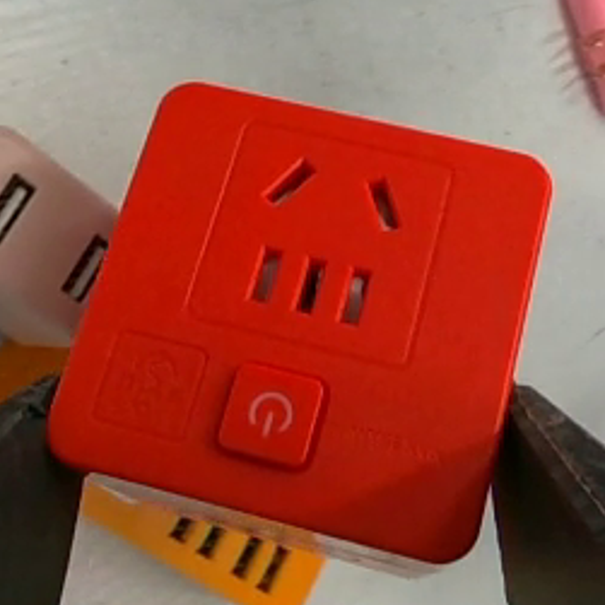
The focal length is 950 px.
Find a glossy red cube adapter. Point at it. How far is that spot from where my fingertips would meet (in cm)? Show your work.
Where the fingertips would meet: pixel (287, 405), depth ≈ 14.9 cm
Glossy red cube adapter: pixel (295, 360), depth ≈ 12.6 cm
Ahead = object depth - fingertip depth = 12.6 - 14.9 = -2.3 cm
Right of the fingertips ≈ 0.2 cm
Down from the fingertips ≈ -0.9 cm
Straight-line distance = √(ahead² + right² + down²) = √((-2.3)² + 0.2² + (-0.9)²) = 2.5 cm
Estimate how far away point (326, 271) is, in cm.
13.0
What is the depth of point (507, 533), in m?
0.133
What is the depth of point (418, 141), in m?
0.136
